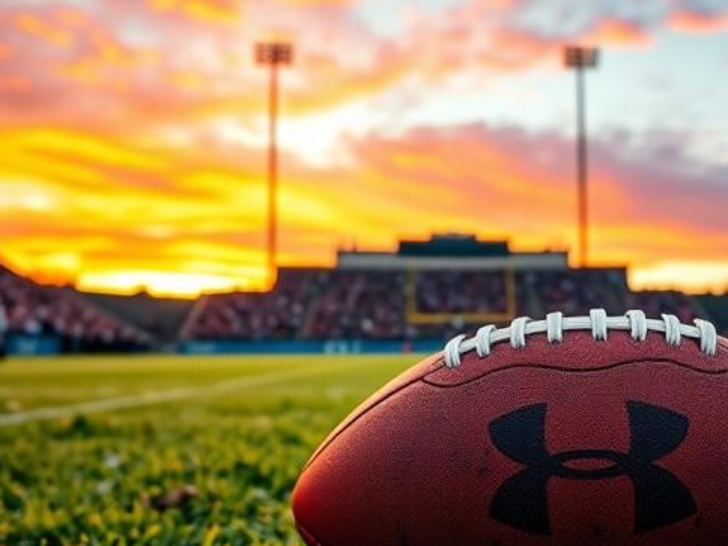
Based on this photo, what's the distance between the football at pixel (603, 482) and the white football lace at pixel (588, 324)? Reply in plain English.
The direct distance between the football at pixel (603, 482) and the white football lace at pixel (588, 324) works out to 83 millimetres.
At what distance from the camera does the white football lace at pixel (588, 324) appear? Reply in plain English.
From the viewpoint of this photo, the white football lace at pixel (588, 324) is 443 millimetres away.
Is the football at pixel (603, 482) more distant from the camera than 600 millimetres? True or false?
false
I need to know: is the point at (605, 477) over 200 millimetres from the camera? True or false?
true
